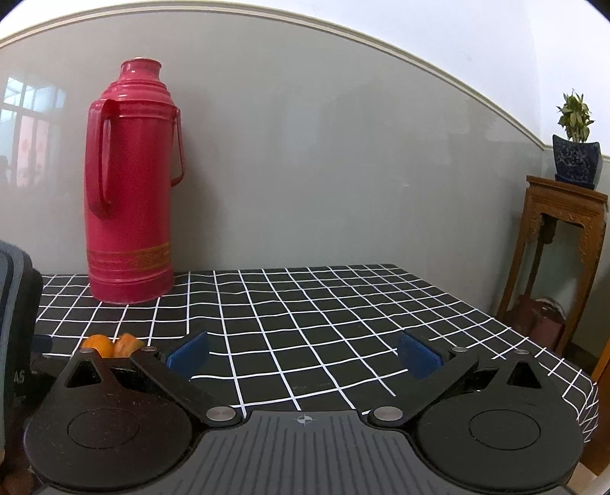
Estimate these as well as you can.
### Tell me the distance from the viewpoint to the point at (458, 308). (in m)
It's 0.446m away.

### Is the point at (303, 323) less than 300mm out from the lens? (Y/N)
N

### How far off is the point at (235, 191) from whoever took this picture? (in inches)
Maybe 20.0in.

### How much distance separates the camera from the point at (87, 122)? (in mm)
357mm or so.

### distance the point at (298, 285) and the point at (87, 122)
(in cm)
Somewhere around 50.7cm.

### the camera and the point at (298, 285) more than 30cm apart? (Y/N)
Y

